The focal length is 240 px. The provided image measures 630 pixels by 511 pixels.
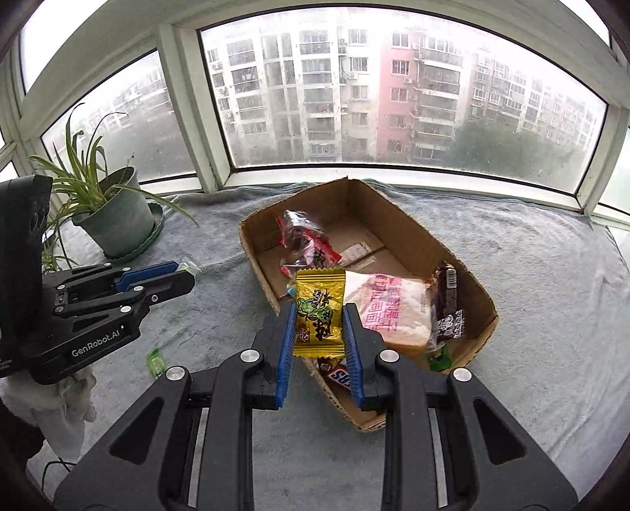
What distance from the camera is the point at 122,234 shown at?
0.31 meters

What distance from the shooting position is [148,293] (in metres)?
0.14

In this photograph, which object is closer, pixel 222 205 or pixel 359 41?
pixel 359 41

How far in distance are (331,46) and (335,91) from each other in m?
0.07

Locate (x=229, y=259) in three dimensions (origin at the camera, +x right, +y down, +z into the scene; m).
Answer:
(-0.114, 0.006, 0.312)

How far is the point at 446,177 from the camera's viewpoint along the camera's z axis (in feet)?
1.25

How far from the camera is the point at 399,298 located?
0.21 metres

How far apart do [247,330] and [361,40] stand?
16.11 inches

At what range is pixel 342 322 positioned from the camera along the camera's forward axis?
113mm

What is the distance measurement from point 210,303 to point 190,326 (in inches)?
1.54

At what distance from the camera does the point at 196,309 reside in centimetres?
27.3

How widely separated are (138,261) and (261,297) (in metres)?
0.24

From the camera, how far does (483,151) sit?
33.9cm

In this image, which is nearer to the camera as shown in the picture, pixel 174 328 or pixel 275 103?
pixel 174 328

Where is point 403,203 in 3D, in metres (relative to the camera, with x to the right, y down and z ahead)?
(0.141, -0.082, 0.367)

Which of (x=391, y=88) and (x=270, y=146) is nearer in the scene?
(x=391, y=88)

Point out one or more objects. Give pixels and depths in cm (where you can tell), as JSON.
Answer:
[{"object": "dark bar", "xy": [447, 303], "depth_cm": 20.5}, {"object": "plant pot", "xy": [116, 223], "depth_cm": 28.8}, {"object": "box", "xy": [397, 218], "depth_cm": 27.3}, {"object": "yellow sachet", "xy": [318, 310], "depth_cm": 11.8}, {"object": "Snickers", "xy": [341, 375]}, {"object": "pink-printed bread pack", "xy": [394, 310], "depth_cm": 20.4}]

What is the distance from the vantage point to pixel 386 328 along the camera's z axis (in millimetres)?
194
